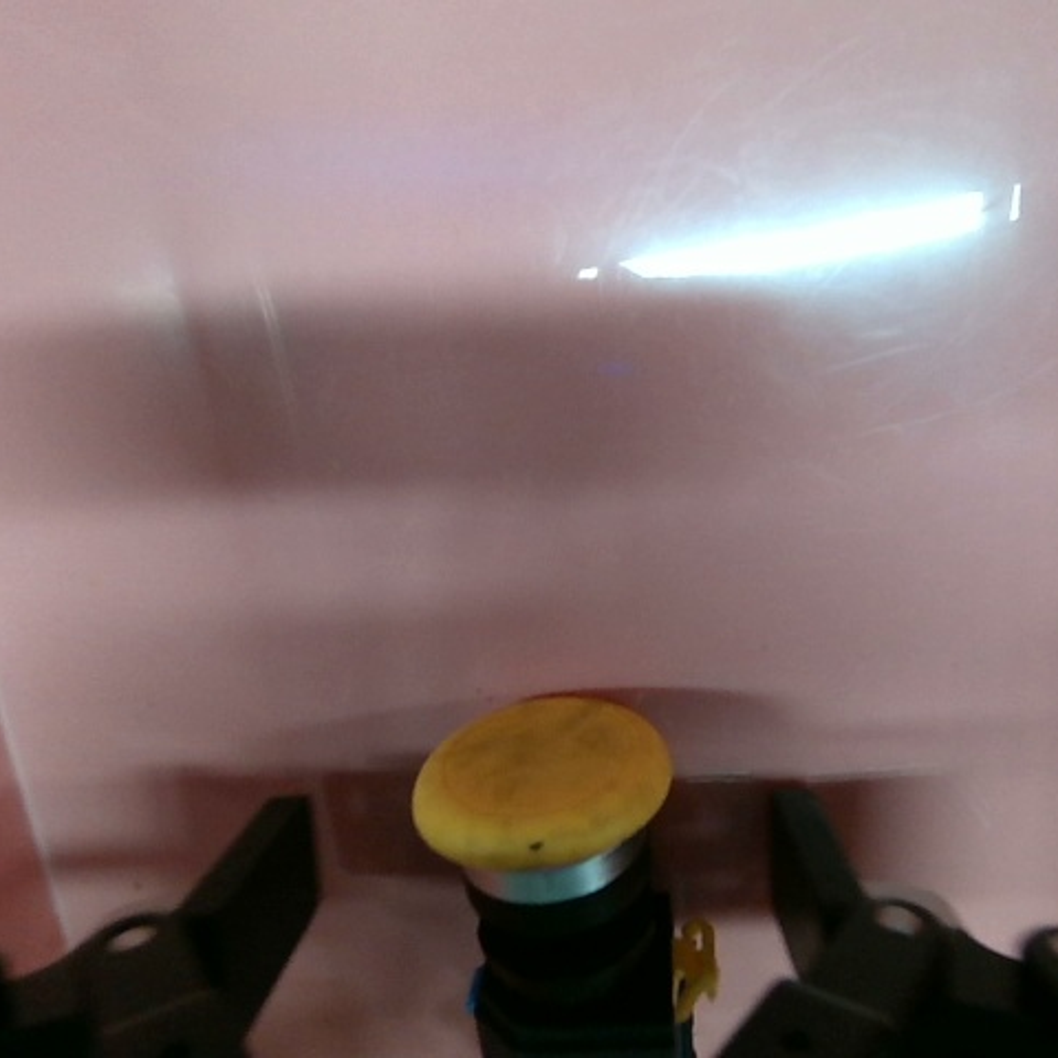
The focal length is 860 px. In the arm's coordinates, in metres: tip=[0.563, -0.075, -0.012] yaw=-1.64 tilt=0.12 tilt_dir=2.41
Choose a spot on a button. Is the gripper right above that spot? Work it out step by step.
Button: at (547, 849)
Where the gripper would land: (546, 843)
Gap right in the picture ≈ 0.007 m
Gap up in the picture ≈ 0.027 m
Picture right, in the arm's axes = (cos(yaw), sin(yaw)) = (cos(-1.64), sin(-1.64)) = (-0.069, -0.998)
Picture up, in the arm's axes = (-sin(yaw), cos(yaw)) = (0.998, -0.069)
Move = gap right * picture right + gap up * picture up = 0.007 * (-0.069, -0.998) + 0.027 * (0.998, -0.069) = (0.026, -0.009) m
Target = tip + move = (0.563, -0.075) + (0.026, -0.009) = (0.589, -0.084) m
Distance to move = sqrt(0.026^2 + (-0.009)^2) = 0.028 m
Lined up (within 0.02 m)? 0.028 >= 0.02, so no
